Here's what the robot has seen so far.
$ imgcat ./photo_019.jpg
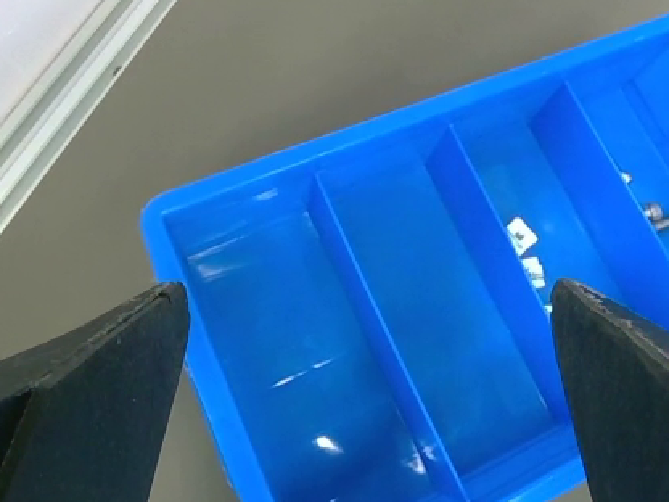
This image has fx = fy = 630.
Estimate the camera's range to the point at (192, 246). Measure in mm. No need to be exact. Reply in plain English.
Depth: 358 millimetres.

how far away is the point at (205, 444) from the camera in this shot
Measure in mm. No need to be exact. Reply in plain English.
353 millimetres.

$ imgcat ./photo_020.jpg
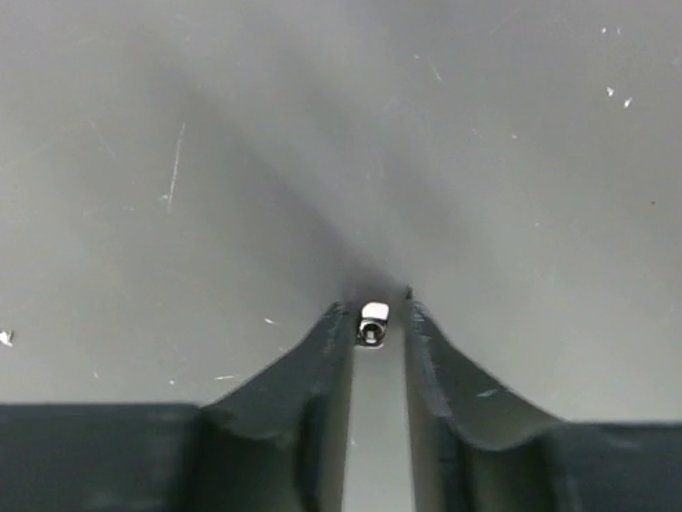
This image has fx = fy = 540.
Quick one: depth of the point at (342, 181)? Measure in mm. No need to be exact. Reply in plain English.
That's 139 millimetres.

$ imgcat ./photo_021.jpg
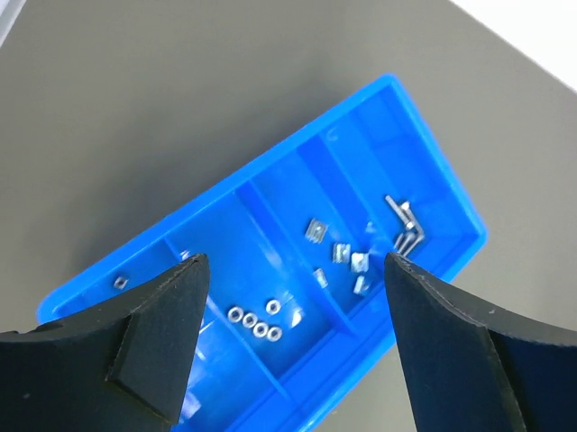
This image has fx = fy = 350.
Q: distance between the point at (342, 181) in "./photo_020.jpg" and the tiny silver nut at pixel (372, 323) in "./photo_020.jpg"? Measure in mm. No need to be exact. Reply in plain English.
The distance is about 40 millimetres.

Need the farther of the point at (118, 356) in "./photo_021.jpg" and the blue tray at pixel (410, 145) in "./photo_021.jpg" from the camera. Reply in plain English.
The blue tray at pixel (410, 145) in "./photo_021.jpg" is the more distant one.

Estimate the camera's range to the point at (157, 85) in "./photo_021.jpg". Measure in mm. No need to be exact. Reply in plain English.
The point at (157, 85) in "./photo_021.jpg" sits about 335 millimetres away.

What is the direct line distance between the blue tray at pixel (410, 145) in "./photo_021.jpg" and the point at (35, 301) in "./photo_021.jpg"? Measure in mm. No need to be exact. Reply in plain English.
Roughly 368 millimetres in a straight line.

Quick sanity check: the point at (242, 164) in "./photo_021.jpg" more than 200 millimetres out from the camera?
Yes

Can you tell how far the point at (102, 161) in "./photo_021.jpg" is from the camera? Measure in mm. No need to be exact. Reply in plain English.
312 millimetres, roughly.

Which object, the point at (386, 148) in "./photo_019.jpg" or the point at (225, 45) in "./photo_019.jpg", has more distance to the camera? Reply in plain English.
The point at (225, 45) in "./photo_019.jpg" is more distant.

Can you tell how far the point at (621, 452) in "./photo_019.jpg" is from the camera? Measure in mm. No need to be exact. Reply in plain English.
Somewhere near 108 millimetres.

